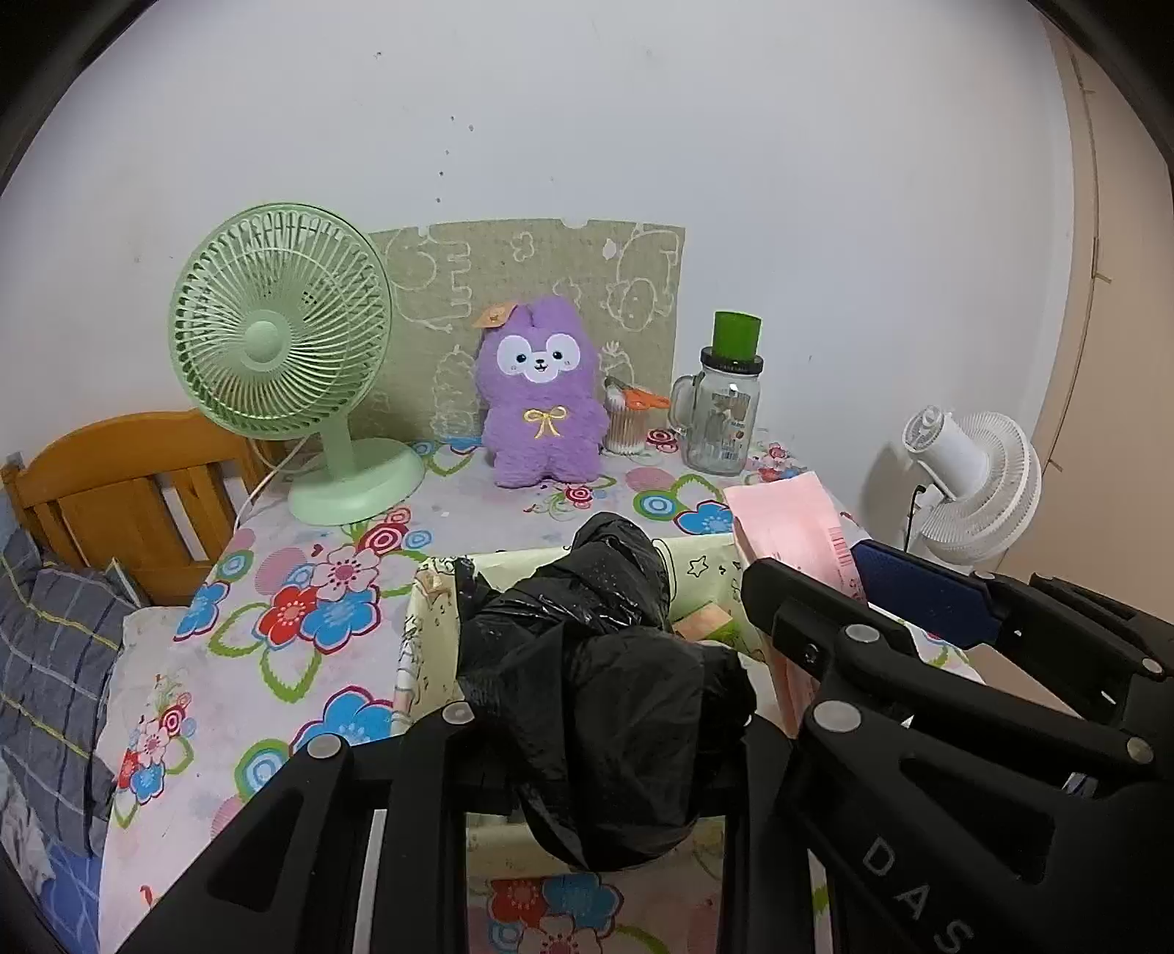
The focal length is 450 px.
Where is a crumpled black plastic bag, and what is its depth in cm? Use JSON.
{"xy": [595, 683], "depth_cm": 6.2}
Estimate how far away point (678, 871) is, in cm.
18.1
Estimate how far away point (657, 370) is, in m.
0.59
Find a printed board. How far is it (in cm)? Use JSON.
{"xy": [529, 294], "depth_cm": 50.4}
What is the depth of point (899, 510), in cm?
83.5
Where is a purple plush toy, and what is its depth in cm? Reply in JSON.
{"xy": [540, 401], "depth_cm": 45.7}
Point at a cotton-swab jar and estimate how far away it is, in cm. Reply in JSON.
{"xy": [628, 426], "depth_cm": 53.8}
